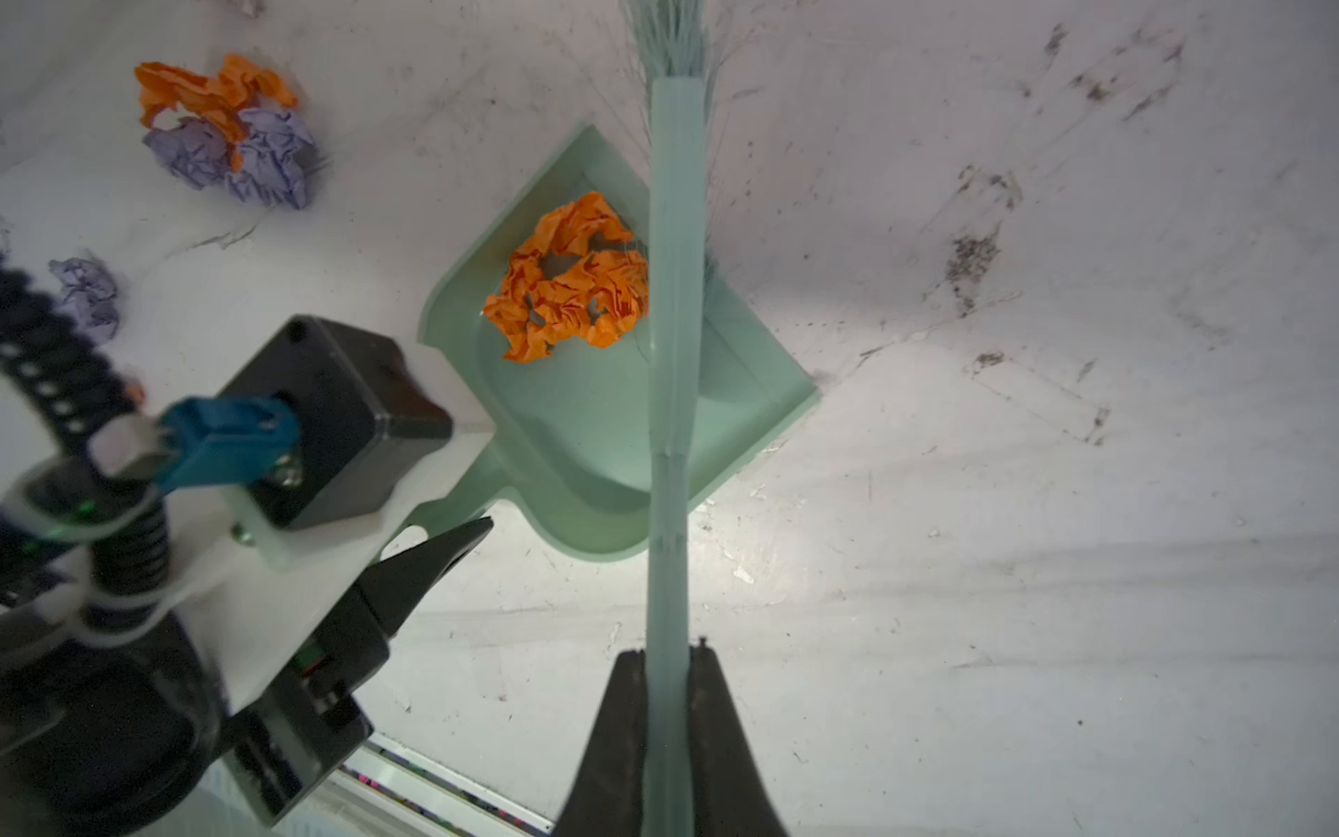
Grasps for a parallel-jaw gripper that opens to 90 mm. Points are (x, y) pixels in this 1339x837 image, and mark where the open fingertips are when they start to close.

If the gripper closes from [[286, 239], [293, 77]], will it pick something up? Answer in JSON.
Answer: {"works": true}

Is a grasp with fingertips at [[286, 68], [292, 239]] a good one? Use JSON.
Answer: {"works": true}

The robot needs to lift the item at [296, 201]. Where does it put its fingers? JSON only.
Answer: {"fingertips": [[276, 100], [293, 223]]}

